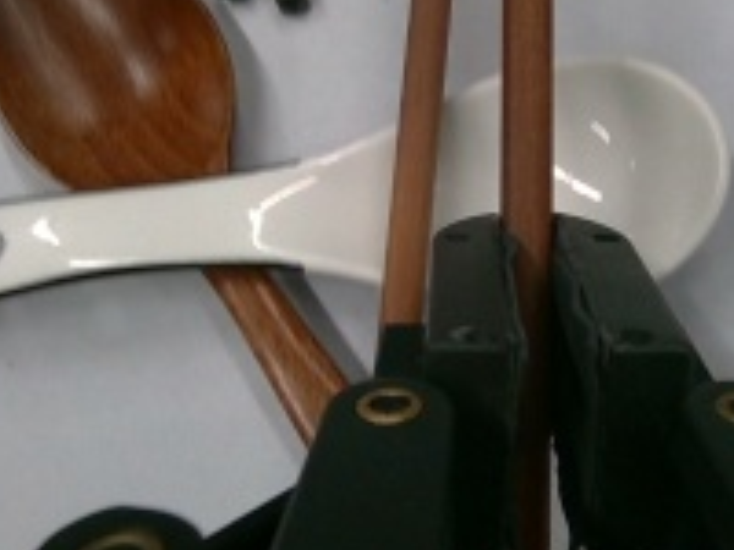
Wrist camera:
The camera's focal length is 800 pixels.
The spot at pixel (100,317) is farther from the camera than the spot at pixel (673,269) by 1 in.
Measured from the camera, the spot at pixel (321,210) is 5 in away.
From where the picture was taken, the spot at pixel (56,148) is about 6 in away.
The spot at pixel (155,82) lies at a distance from the spot at pixel (589,137) of about 3 in.
The photo places the spot at pixel (589,137) at a depth of 5 in.
The photo places the spot at pixel (284,386) at a depth of 5 in.
